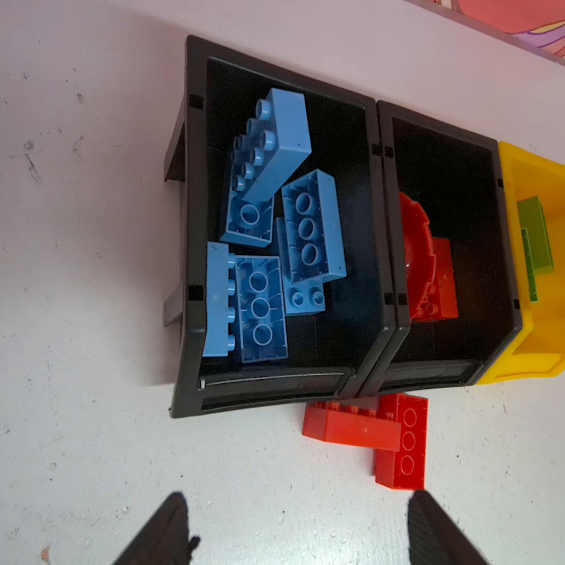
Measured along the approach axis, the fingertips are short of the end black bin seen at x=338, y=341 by 15.4 centimetres.
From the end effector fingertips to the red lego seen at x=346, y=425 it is 16.6 centimetres.
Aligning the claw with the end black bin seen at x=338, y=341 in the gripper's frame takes 2.8 centimetres to the right and 4.9 centimetres down.
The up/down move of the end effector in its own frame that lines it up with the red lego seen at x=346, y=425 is 9.7 centimetres down.
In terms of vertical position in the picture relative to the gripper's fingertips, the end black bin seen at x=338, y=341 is further up.
